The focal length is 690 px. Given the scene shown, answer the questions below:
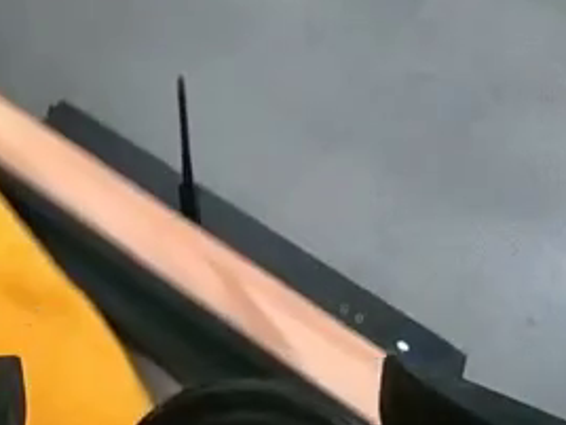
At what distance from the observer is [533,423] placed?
0.085 m

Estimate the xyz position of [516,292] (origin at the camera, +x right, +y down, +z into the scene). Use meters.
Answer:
(0.319, 0.115, 1.047)

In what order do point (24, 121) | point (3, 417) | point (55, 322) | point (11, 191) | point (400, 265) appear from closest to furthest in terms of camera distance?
point (3, 417)
point (55, 322)
point (11, 191)
point (24, 121)
point (400, 265)

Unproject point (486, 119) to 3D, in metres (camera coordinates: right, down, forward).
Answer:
(0.312, -0.144, 1.192)

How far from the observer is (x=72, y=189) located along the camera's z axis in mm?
223

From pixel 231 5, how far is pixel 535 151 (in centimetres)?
56.6

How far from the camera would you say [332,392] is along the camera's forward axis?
0.195m

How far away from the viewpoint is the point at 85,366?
7.08 inches

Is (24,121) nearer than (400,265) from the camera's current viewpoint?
Yes

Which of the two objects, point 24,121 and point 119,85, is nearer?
point 24,121

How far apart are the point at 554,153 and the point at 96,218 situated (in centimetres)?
106.1

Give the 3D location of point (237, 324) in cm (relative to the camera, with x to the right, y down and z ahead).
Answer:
(-1.4, 3.2, 20.0)

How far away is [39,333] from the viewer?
18.2cm

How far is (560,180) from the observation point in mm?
1143

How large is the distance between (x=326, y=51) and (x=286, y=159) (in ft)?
0.754

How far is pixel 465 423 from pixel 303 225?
3.245 feet

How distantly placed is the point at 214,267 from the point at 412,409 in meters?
0.121

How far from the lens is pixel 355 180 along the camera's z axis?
112.2 centimetres

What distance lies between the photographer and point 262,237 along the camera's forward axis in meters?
1.020

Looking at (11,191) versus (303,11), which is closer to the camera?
(11,191)

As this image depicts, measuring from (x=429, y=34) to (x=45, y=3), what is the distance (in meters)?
0.690

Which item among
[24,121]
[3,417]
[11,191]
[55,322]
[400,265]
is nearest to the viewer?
[3,417]

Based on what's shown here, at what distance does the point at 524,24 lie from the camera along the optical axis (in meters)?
1.289
